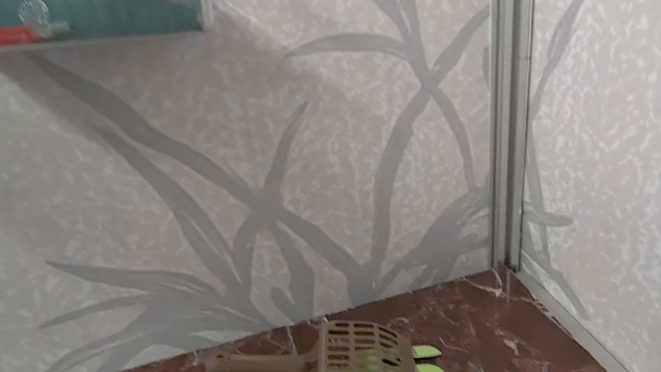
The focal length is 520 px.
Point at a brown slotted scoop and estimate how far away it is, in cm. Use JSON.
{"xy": [356, 367], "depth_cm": 47.9}
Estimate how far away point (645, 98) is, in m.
0.437
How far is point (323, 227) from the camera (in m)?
0.616
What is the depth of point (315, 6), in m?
0.517
